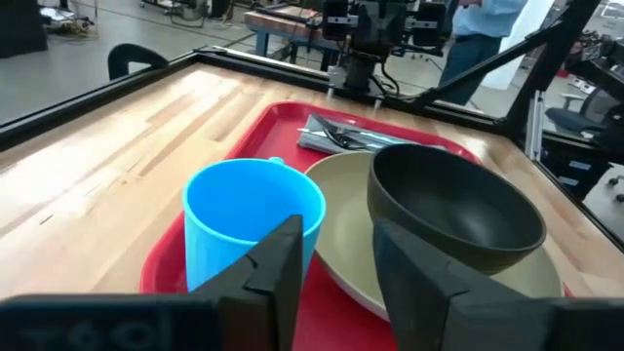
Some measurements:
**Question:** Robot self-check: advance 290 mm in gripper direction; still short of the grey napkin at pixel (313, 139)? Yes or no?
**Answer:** yes

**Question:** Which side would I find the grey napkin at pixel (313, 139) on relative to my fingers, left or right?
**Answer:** left

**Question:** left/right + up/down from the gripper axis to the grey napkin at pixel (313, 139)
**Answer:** left 13 mm / down 52 mm

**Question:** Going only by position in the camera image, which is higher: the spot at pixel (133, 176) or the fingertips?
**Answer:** the spot at pixel (133, 176)

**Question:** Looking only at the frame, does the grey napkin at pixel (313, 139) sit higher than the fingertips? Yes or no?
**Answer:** yes

